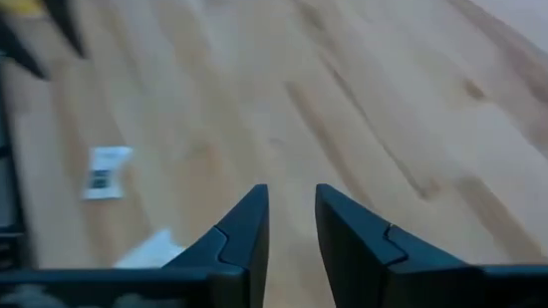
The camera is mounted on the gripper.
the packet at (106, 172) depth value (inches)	13
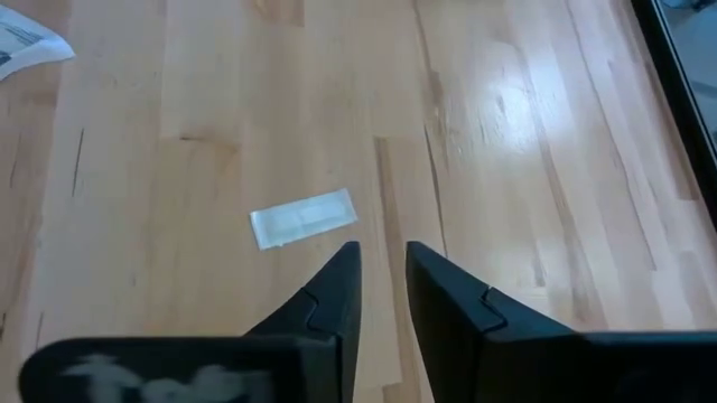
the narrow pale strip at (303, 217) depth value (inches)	8
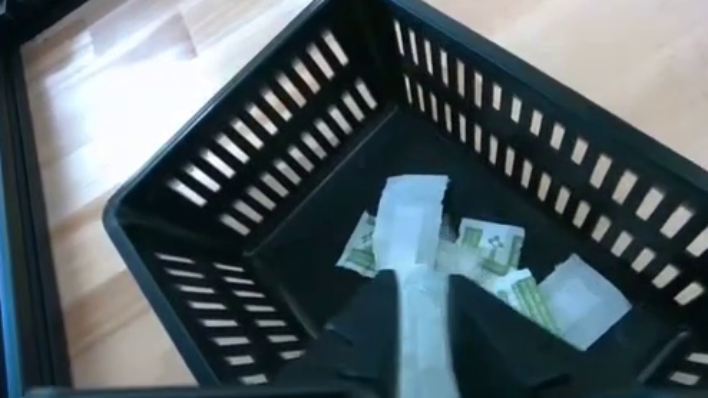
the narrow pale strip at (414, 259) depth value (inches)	6
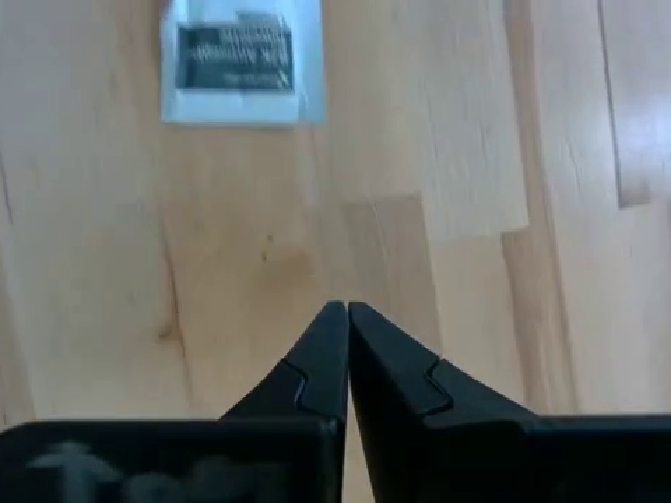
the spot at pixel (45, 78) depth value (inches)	5
